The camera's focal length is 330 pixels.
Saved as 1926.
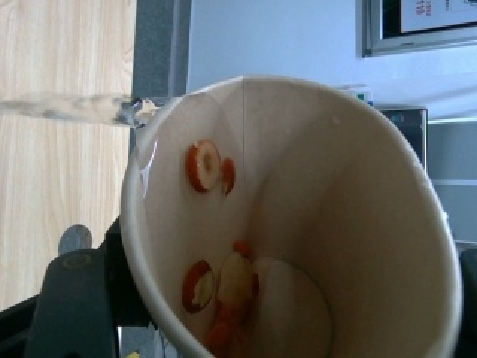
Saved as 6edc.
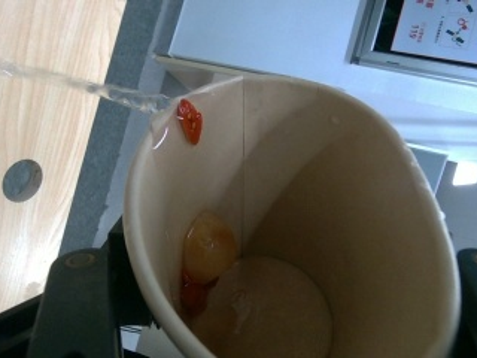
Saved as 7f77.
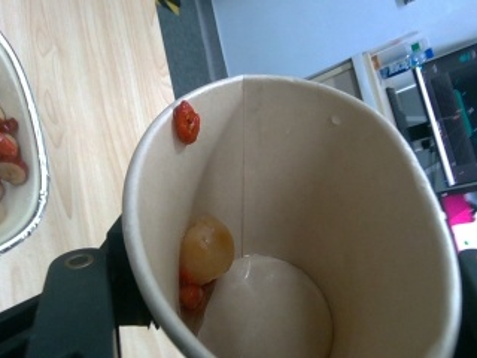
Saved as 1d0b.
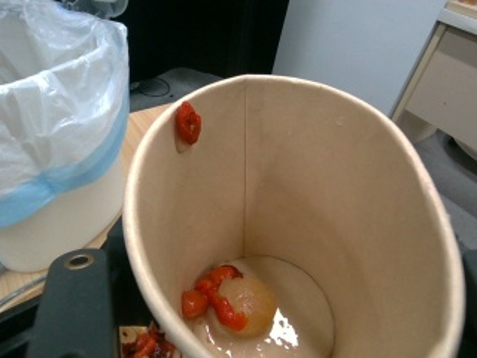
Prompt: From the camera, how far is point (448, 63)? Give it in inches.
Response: Approximately 46.9 inches.

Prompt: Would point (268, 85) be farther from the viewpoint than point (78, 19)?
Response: No.

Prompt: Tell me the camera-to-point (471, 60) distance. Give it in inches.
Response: Approximately 44.5 inches.

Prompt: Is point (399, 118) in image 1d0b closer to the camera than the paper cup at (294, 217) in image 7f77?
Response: No.

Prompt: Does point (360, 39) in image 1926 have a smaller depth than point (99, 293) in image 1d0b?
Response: No.

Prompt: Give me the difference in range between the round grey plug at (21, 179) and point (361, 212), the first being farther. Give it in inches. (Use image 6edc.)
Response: Approximately 10.1 inches.

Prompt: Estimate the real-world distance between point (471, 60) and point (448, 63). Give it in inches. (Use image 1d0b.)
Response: Approximately 3.0 inches.

